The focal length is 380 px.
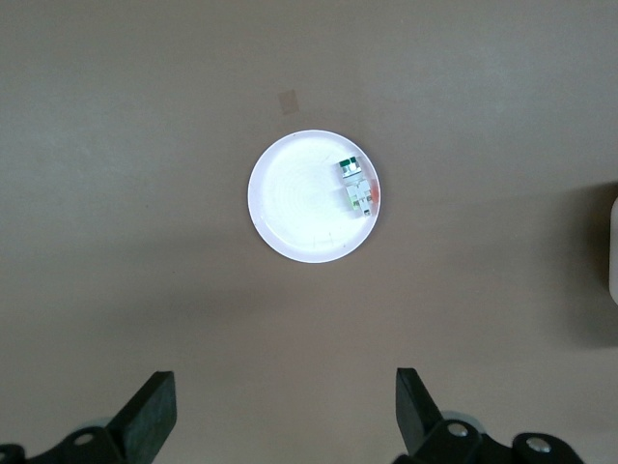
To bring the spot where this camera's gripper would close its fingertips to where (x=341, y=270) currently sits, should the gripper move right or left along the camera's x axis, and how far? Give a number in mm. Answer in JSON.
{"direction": "right", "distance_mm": 54}

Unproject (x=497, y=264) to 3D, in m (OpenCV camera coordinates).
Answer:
(0.277, 0.042, 0.554)

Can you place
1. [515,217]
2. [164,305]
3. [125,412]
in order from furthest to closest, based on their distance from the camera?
1. [164,305]
2. [515,217]
3. [125,412]

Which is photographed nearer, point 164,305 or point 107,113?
point 107,113

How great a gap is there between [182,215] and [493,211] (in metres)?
0.45

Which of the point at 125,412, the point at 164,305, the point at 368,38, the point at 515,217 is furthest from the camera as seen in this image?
the point at 164,305

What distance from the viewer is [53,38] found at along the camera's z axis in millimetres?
505

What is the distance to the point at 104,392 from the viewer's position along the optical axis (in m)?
0.61

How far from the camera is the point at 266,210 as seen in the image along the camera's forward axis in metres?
0.54

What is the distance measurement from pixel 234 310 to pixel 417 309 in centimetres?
28.1

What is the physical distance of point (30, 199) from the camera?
548mm

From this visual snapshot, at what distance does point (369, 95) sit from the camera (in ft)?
1.68

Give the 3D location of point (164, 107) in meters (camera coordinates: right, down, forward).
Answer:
(-0.206, -0.179, 0.519)

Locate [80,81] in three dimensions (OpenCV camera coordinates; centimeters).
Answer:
(-32.1, -21.4, 51.5)

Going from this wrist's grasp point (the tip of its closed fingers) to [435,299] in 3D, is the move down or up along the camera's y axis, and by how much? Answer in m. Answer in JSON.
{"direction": "down", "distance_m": 0.033}

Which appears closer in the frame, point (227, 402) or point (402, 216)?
point (402, 216)

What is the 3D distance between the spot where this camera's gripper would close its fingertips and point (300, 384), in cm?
46.8

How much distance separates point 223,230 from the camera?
0.55m

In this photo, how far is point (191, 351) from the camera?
590 mm

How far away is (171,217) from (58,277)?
206mm

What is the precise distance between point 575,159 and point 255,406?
609 millimetres

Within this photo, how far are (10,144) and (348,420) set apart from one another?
2.168 feet

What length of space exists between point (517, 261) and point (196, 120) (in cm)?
50.8

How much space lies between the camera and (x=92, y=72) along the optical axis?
20.16 inches

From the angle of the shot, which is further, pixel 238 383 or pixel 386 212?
pixel 238 383

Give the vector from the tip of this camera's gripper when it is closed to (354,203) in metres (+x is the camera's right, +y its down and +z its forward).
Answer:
(0.069, -0.107, 0.345)

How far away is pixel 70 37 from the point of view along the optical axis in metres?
0.50
